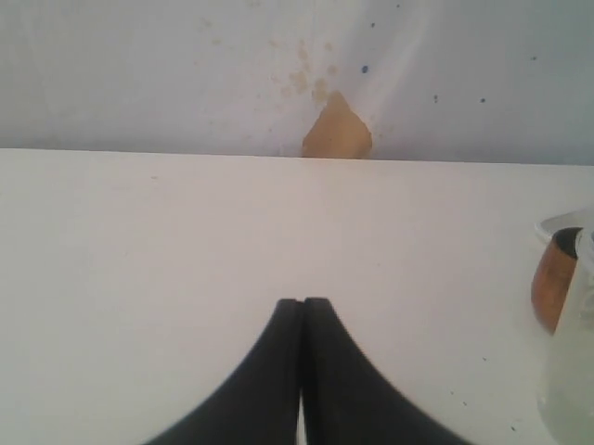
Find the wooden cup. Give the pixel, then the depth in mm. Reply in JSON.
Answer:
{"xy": [553, 286], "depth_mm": 370}

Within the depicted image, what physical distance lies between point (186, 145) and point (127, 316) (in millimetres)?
438

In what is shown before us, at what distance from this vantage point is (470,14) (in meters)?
0.672

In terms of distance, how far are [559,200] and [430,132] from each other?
22.6 centimetres

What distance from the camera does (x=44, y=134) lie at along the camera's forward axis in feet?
2.605

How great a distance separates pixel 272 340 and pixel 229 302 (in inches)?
13.40

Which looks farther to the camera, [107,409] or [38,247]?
[38,247]

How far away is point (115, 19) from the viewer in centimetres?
70.3

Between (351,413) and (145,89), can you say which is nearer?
(351,413)

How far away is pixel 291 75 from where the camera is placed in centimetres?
72.8

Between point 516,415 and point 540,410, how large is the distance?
1.9 centimetres

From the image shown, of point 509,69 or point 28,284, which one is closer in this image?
point 28,284

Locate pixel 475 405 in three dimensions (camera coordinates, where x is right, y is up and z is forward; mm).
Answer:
(125, -143, 322)

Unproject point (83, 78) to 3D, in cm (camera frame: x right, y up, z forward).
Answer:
(-34.5, 20.0, 74.7)

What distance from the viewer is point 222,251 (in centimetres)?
49.7

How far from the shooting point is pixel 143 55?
0.726 m

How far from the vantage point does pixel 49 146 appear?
0.805 meters

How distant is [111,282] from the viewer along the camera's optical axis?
0.447 m
